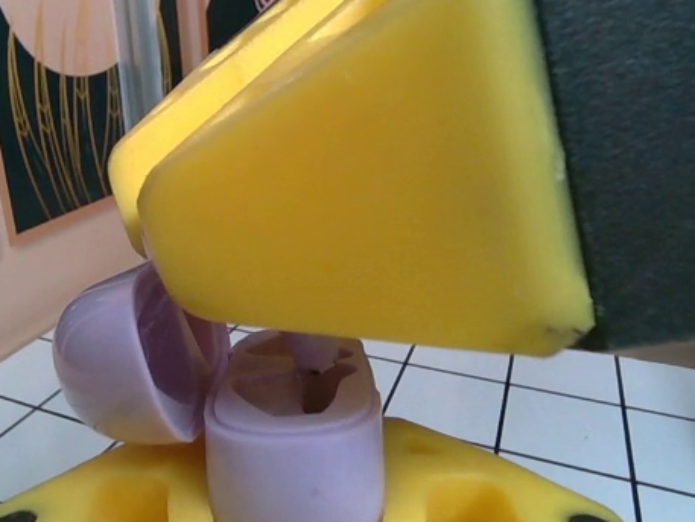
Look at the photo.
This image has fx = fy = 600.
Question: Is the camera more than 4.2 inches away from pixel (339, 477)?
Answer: Nope

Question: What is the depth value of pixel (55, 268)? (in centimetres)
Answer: Around 71.1 centimetres

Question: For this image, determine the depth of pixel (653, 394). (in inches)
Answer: Around 23.3 inches

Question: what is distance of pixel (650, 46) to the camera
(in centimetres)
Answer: Around 4.5 centimetres

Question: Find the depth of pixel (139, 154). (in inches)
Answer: Around 2.8 inches

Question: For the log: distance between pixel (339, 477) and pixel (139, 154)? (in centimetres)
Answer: Around 4.3 centimetres

